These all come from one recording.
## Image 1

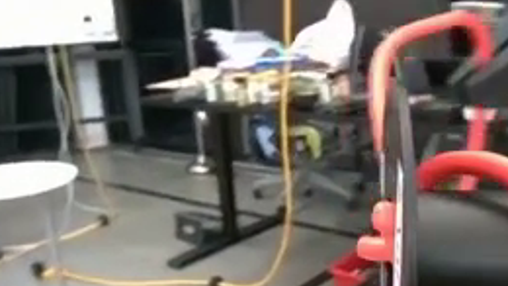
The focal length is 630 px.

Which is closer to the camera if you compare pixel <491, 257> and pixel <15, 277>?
Pixel <491, 257>.
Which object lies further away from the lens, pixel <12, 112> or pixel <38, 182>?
Pixel <12, 112>.
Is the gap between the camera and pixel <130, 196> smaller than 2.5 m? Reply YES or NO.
NO.
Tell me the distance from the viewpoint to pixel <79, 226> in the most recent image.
About 3.86 m.
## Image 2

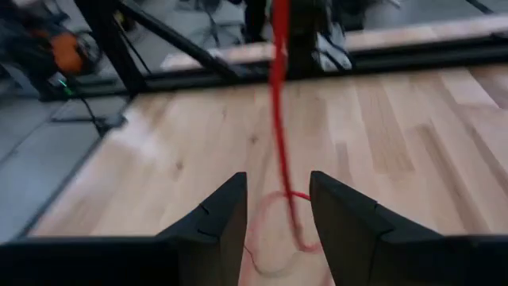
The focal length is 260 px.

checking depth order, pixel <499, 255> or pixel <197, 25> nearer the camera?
Pixel <499, 255>.
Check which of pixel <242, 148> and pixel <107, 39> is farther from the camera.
Pixel <107, 39>.
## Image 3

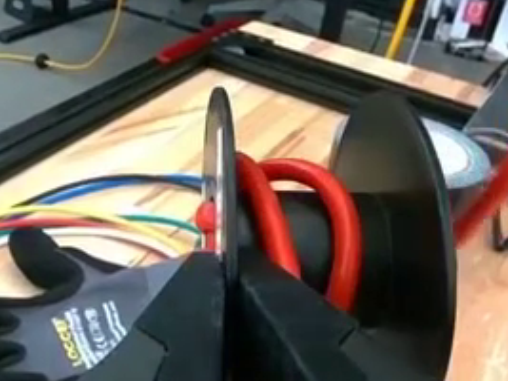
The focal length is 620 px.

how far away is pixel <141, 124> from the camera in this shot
About 0.59 m.
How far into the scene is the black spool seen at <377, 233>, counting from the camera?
About 0.14 m.
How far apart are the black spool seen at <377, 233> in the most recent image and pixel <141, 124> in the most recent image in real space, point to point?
About 0.47 m.
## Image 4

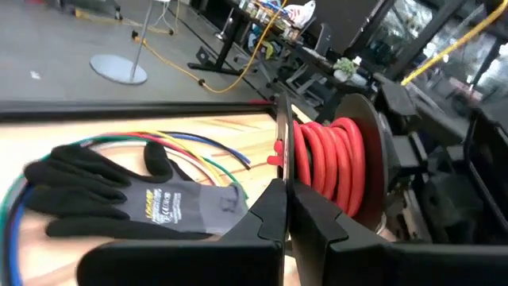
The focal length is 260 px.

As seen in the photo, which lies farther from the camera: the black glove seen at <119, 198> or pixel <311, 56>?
Pixel <311, 56>.
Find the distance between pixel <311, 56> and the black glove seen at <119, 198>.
About 1.93 m.
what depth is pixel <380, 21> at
About 3.02 m.
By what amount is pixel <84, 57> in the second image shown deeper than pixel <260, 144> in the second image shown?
About 2.31 m.
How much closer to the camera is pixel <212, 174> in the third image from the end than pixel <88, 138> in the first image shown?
5.26 m.
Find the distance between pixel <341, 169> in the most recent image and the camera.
About 0.11 m.
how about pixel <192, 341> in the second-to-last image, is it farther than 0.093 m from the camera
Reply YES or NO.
NO.
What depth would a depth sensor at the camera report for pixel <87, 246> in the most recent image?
About 0.24 m.
